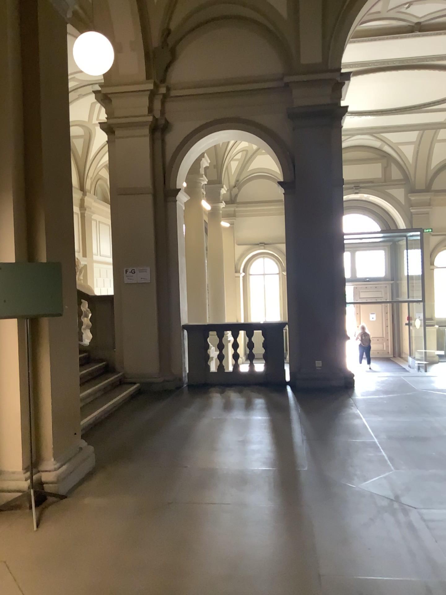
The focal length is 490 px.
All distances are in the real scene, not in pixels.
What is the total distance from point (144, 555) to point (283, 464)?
1.67 meters

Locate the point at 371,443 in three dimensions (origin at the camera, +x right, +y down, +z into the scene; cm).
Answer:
(142, 145, 468)

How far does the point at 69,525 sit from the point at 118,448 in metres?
1.49

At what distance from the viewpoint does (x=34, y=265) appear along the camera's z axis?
3664mm

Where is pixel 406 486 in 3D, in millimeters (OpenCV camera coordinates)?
(1403, 1481, 3756)

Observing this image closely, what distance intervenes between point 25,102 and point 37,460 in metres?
2.77

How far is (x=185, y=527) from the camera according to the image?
322cm

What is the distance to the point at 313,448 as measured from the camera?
182 inches

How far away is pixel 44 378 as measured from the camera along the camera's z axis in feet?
12.4

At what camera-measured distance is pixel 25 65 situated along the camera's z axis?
383 centimetres

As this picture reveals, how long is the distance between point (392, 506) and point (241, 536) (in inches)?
44.0

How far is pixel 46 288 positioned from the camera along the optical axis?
363 cm

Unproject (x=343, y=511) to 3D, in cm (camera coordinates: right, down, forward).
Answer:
(83, 151, 338)

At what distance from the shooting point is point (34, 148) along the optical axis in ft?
12.7

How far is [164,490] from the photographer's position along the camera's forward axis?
12.5ft

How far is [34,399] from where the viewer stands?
3.76 meters
